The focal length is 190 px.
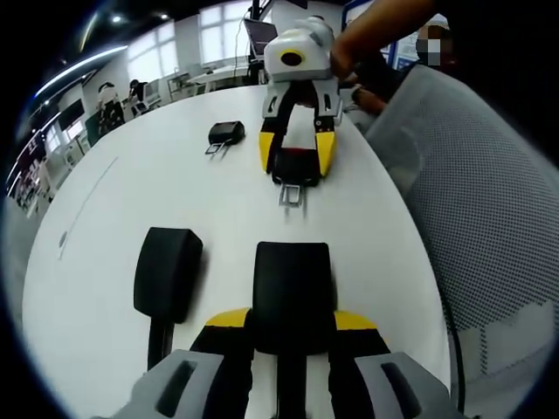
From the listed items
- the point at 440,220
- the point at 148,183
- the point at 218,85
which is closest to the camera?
the point at 440,220

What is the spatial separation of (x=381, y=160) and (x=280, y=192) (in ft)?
0.643

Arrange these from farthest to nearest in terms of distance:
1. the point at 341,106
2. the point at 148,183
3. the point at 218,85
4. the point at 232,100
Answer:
the point at 218,85 > the point at 232,100 > the point at 148,183 > the point at 341,106

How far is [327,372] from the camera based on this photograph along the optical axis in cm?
9.7

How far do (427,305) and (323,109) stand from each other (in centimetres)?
23.2

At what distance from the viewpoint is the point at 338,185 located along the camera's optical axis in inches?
7.97

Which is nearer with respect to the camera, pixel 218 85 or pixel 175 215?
pixel 175 215

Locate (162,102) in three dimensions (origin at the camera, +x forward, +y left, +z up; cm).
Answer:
(283.7, 287.6, 277.1)

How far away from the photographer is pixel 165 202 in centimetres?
18.8

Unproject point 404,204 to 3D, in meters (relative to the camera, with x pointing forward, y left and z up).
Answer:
(0.189, -0.139, 0.022)

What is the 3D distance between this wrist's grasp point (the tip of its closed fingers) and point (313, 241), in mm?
64

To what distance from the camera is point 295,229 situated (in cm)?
16.8

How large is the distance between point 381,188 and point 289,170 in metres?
0.113

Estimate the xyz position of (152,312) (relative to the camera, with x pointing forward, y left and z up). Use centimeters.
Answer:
(9.8, 10.0, -6.6)

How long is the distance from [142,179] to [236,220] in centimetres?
19.5

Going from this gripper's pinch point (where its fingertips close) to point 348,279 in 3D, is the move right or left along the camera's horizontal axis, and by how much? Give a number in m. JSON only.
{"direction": "right", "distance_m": 0.045}

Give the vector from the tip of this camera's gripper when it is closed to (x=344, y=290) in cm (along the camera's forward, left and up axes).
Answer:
(1.9, -4.1, 0.6)

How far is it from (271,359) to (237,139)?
278 millimetres

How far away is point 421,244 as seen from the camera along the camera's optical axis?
6.19 inches

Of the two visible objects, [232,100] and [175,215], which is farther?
[232,100]

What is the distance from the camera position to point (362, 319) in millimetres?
87

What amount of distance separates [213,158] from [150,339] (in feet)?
0.764

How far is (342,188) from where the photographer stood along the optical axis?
20.0 centimetres

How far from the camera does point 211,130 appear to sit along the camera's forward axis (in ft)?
0.803

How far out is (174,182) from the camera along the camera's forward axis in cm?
20.8

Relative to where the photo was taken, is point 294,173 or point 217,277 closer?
point 217,277

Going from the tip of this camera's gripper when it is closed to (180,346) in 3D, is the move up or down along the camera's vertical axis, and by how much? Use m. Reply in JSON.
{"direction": "down", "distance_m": 0.038}
